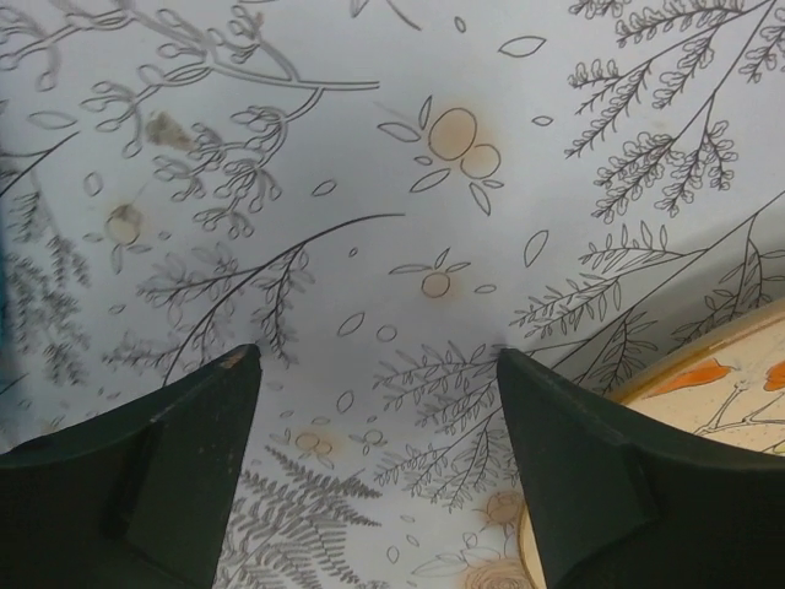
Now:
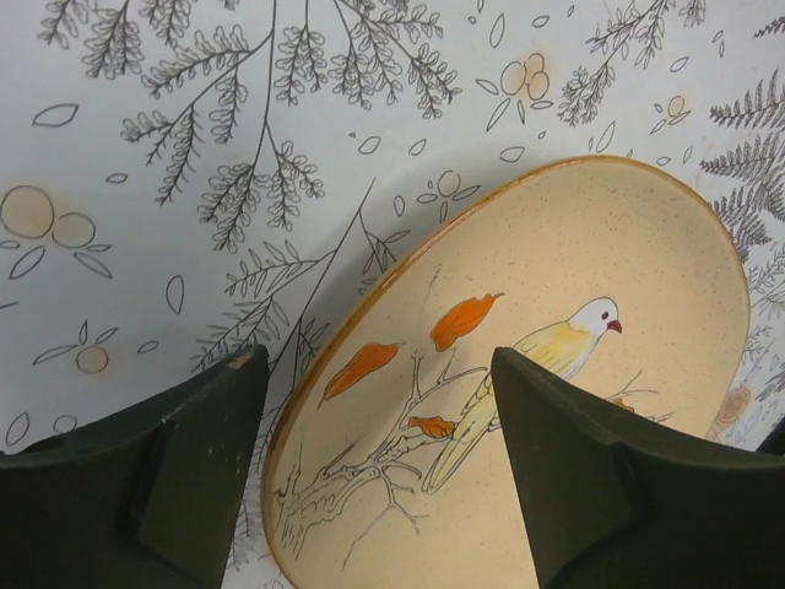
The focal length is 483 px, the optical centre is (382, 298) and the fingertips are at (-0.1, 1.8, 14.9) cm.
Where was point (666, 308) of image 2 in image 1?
out of view
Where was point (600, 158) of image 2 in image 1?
out of view
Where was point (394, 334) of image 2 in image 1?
[737, 358]
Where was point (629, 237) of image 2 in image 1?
out of view
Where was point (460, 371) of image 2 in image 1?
[774, 417]
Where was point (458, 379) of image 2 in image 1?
[765, 425]
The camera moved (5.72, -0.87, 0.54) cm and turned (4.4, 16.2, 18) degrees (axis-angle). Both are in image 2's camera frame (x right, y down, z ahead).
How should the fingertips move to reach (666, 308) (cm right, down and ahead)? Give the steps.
Same point in image 1: out of view, so can't triangulate
Depth ~ 19.0 cm
Right of the camera = (x - centre x) * depth / focal length = (666 - 382) * 19.0 / 483 = 11.2 cm
Down from the camera = (y - centre y) * depth / focal length = (308 - 298) * 19.0 / 483 = 0.4 cm
Offset = (right, down, depth) - fingertips = (11.2, 0.4, 19.0) - (-0.1, 1.8, 14.9) = (11.3, -1.4, 4.1) cm
Between the fingers? no
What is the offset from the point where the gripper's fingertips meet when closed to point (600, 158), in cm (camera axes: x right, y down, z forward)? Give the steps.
Same point in image 1: out of view, so can't triangulate
Depth ~ 13.5 cm
Right of the camera = (x - centre x) * depth / focal length = (600 - 382) * 13.5 / 483 = 6.1 cm
Down from the camera = (y - centre y) * depth / focal length = (158 - 298) * 13.5 / 483 = -3.9 cm
Offset = (right, down, depth) - fingertips = (6.1, -3.9, 13.5) - (-0.1, 1.8, 14.9) = (6.2, -5.7, -1.4) cm
Between the fingers? no
